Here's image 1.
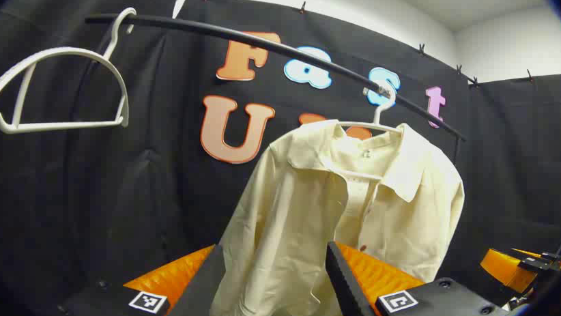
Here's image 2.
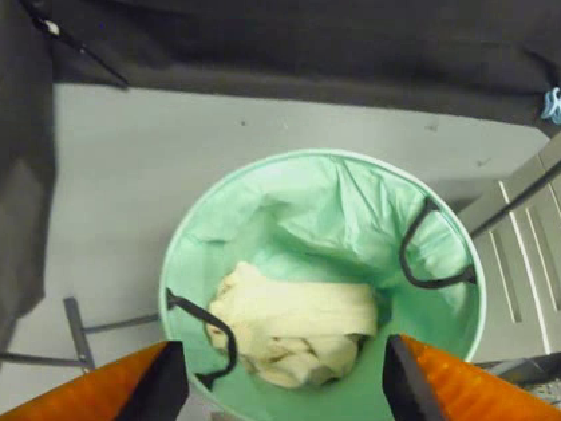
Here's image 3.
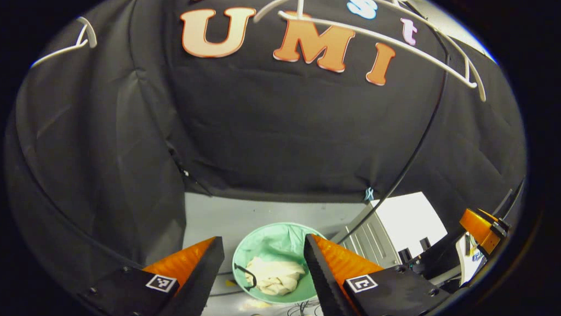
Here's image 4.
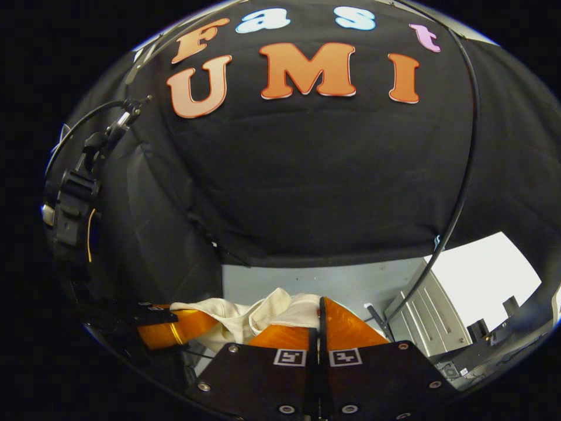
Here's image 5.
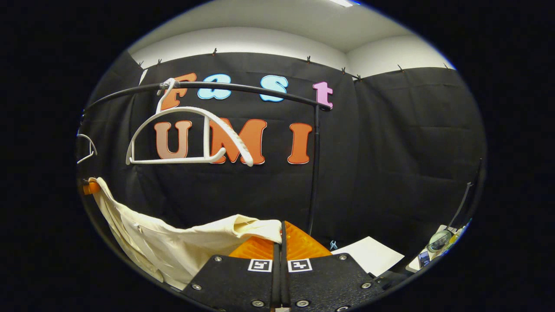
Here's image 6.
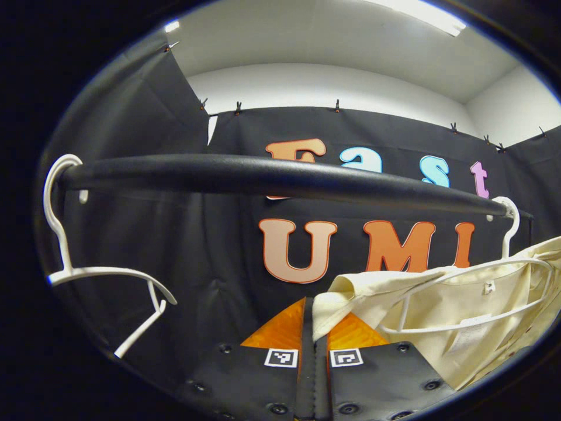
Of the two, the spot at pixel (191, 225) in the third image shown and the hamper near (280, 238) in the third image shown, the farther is the spot at pixel (191, 225) in the third image shown.
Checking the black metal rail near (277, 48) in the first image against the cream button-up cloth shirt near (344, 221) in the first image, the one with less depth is the black metal rail.
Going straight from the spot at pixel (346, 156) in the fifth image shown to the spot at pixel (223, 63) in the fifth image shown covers 131.6 cm.
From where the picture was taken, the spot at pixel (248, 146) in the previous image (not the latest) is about 88.6 cm away.
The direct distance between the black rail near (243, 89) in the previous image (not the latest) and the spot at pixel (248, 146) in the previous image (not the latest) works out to 61.9 cm.
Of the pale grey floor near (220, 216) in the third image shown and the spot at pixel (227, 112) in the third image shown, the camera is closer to the spot at pixel (227, 112) in the third image shown.
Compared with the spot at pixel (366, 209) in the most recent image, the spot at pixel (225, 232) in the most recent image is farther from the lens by 12.9 cm.
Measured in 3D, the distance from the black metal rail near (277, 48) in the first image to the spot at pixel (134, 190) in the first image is 89.7 cm.
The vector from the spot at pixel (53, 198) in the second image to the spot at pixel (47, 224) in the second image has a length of 7.3 cm.
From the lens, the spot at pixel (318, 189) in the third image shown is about 122.7 cm away.
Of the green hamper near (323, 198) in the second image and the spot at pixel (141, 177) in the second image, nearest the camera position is the green hamper near (323, 198) in the second image.
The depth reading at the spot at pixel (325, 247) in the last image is 71.7 cm.
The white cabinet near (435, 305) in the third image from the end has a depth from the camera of 35.3 cm.
